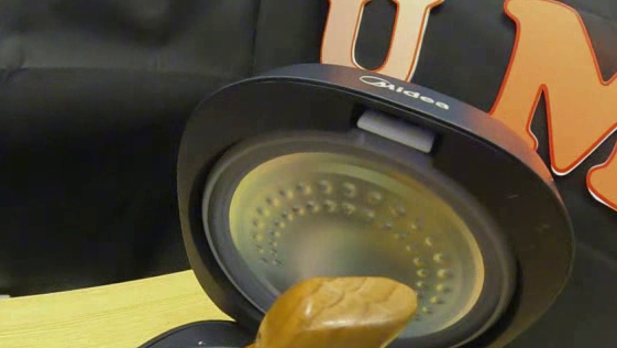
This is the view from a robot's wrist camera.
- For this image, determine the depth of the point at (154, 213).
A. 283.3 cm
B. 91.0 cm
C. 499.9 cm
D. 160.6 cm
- B. 91.0 cm
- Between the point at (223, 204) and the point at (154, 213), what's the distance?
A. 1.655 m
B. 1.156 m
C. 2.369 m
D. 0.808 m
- D. 0.808 m
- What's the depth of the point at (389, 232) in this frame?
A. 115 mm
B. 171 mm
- B. 171 mm
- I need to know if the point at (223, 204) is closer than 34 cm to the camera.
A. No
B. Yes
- B. Yes
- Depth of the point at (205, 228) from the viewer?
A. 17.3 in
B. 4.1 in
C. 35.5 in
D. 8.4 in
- D. 8.4 in
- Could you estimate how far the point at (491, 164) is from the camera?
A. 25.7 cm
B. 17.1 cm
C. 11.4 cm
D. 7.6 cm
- C. 11.4 cm
